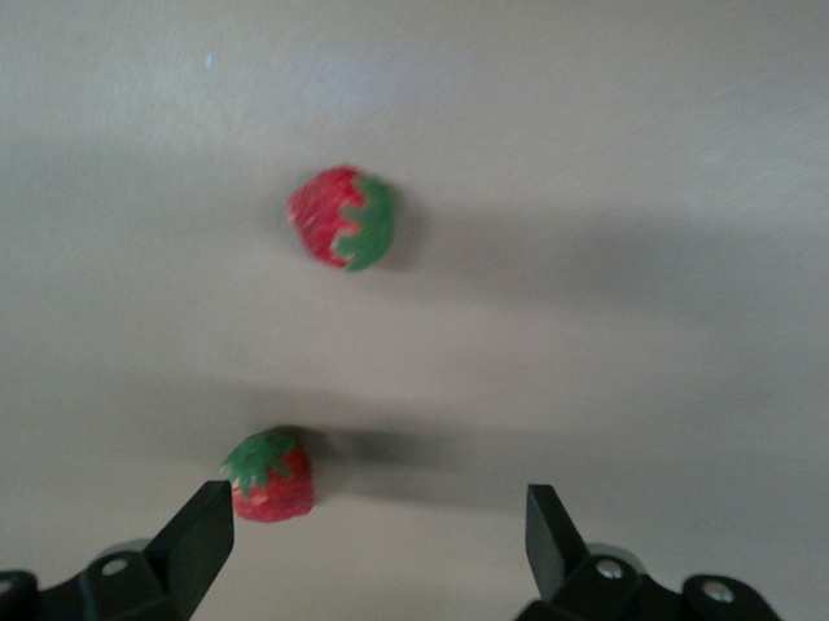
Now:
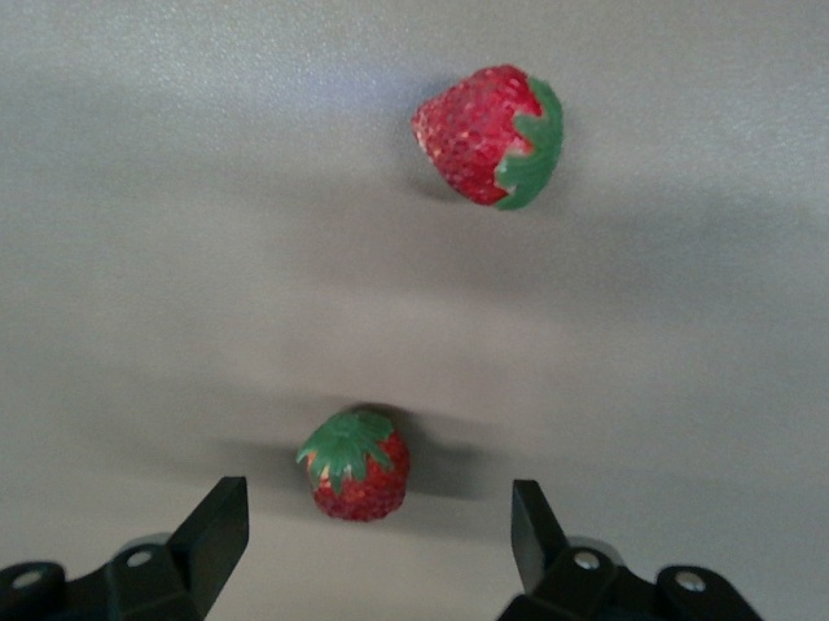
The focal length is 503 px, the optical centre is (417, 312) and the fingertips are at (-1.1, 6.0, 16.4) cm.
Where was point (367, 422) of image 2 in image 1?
[272, 439]
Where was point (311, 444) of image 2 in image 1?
[228, 460]
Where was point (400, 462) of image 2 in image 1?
[301, 470]
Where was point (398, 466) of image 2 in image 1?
[298, 474]
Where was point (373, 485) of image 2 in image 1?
[275, 491]
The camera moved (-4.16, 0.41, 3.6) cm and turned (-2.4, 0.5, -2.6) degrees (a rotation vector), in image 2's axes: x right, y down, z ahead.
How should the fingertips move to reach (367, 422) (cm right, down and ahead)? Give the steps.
In image 1: (272, 439)
Lens distortion: small
With the camera's turn undone = (272, 439) rotated by (2.4, -0.5, 2.6) degrees = (264, 410)
Parallax in x = 264 - 367 = -103 px
Pixels from centre = 264 - 417 = -153 px
Depth = (focal length · move right - pixels from centre · move ahead) / parallax = (503 · (-4.16) - (-153) · 3.6) / (-103) = (-2092.48 - (-550.8)) / (-103) = -1541.68 / (-103) = 15.0 cm
Right of the camera = (x - centre x) · depth / focal length = (367 - 417) · 15.0 / 503 = -1.5 cm
Down from the camera = (y - centre y) · depth / focal length = (422 - 312) · 15.0 / 503 = 3.3 cm
Offset = (right, down, depth) - fingertips = (-1.5, 3.3, 15.0) - (-1.1, 6.0, 16.4) = (-0.4, -2.7, -1.4) cm
Between the fingers? no
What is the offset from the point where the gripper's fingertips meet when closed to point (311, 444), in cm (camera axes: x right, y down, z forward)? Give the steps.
In image 1: (228, 460)
Lens distortion: small
With the camera's turn undone = (228, 460) rotated by (2.4, -0.5, 2.6) degrees = (219, 429)
Parallax in x = 219 - 311 = -92 px
Pixels from centre = 219 - 417 = -198 px
Depth = (focal length · move right - pixels from centre · move ahead) / parallax = (503 · (-4.16) - (-198) · 3.6) / (-92) = (-2092.48 - (-712.8)) / (-92) = -1379.68 / (-92) = 15.0 cm
Right of the camera = (x - centre x) · depth / focal length = (311 - 417) · 15.0 / 503 = -3.2 cm
Down from the camera = (y - centre y) · depth / focal length = (444 - 312) · 15.0 / 503 = 3.9 cm
Offset = (right, down, depth) - fingertips = (-3.2, 3.9, 15.0) - (-1.1, 6.0, 16.4) = (-2.1, -2.1, -1.4) cm
Between the fingers? no
